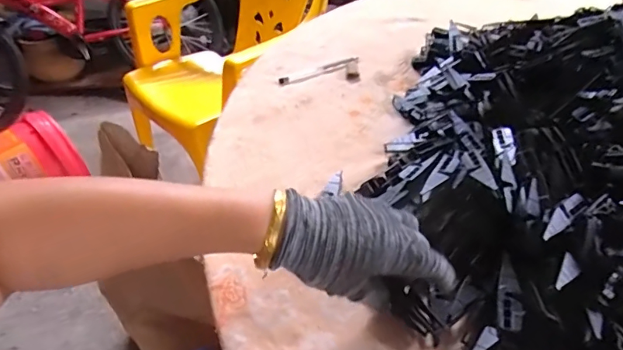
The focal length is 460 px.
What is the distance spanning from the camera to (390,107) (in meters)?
0.59

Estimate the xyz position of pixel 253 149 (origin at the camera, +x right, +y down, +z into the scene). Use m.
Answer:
(-0.066, -0.030, 0.527)

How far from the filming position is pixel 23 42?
5.863ft

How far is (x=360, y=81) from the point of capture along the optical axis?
0.63 meters

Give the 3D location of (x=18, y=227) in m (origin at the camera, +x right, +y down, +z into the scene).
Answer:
(-0.175, 0.031, 0.277)

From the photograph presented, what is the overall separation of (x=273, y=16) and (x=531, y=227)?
127.2 cm

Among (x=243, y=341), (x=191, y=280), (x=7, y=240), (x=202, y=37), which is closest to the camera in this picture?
(x=7, y=240)

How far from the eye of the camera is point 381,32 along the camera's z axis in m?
0.74

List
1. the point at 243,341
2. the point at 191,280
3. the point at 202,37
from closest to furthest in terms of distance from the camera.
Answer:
the point at 243,341, the point at 191,280, the point at 202,37

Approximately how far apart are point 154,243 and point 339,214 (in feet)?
0.42

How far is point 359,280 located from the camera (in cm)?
32.5

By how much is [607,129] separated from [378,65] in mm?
335

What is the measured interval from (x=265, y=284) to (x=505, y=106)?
1.018 ft

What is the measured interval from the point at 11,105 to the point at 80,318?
3.556 ft

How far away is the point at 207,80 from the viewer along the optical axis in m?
1.48

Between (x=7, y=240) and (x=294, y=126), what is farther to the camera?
(x=294, y=126)

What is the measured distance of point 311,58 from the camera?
682 millimetres

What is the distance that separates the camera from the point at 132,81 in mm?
1407

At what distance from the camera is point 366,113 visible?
57.9 cm

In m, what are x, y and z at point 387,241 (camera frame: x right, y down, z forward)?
(0.052, 0.046, 0.317)

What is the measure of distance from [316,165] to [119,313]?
0.84m

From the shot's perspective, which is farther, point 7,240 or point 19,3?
point 19,3

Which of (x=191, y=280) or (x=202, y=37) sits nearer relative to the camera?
(x=191, y=280)
